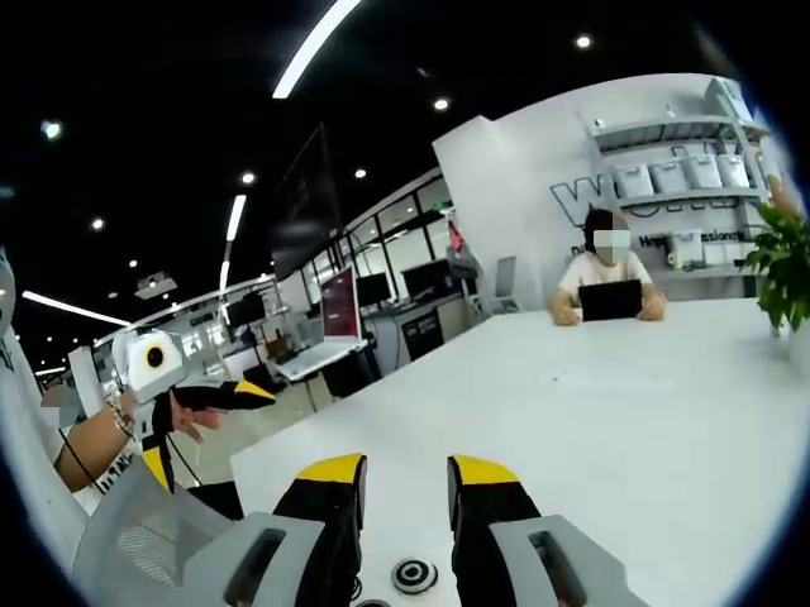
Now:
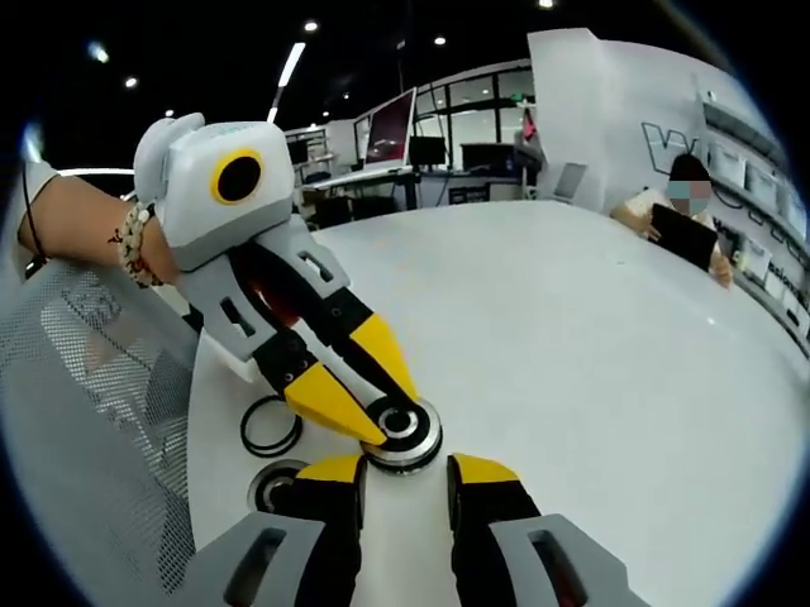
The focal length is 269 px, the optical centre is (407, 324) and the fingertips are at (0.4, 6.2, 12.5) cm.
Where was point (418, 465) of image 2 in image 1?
[425, 589]
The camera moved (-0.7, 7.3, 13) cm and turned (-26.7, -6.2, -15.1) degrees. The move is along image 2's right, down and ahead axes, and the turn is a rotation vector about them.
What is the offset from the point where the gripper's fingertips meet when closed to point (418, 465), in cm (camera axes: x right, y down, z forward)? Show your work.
Match in image 1: (425, 589)
Lens distortion: too large to triangulate
Depth by eye: about 11.7 cm
Right of the camera: about 0.5 cm
Down from the camera: about 6.9 cm
Offset = (right, down, depth) - fingertips = (0.5, 6.9, 11.7) - (0.4, 6.2, 12.5) = (0.1, 0.7, -0.8) cm
Is that point where the fingertips would close? yes
